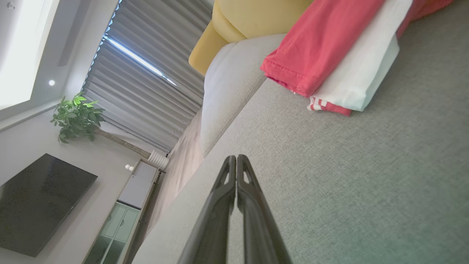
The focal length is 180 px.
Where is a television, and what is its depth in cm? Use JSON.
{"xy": [40, 205], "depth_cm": 188.2}
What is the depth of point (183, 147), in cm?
302.0
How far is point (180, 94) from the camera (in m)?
3.64
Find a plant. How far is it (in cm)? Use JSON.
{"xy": [75, 117], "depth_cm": 276.5}
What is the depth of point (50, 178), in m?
2.16
